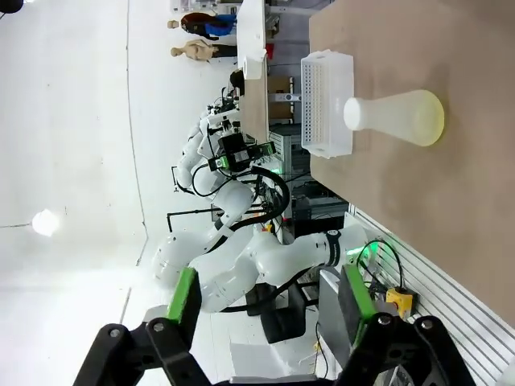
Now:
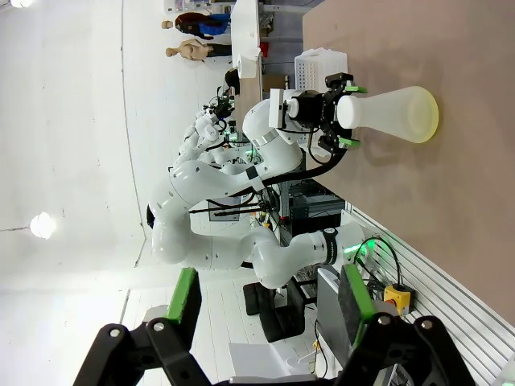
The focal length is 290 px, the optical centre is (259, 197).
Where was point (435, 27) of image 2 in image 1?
[442, 32]
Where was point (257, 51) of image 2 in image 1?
[262, 52]
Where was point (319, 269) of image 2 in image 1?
[322, 271]
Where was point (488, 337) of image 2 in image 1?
[489, 340]
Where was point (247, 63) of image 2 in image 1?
[252, 64]
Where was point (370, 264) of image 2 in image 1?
[373, 266]
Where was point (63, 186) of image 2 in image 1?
[65, 183]
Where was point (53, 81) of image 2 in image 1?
[58, 79]
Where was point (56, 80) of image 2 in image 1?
[61, 78]
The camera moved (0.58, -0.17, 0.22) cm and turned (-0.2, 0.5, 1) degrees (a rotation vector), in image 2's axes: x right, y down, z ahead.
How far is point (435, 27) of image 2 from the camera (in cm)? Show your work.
In image 1: (442, 32)
Lens distortion: too large to triangulate
Depth ≈ 37.1 cm
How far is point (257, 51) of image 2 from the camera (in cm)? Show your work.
In image 1: (262, 52)
Lens distortion: too large to triangulate
Depth ≈ 156.3 cm
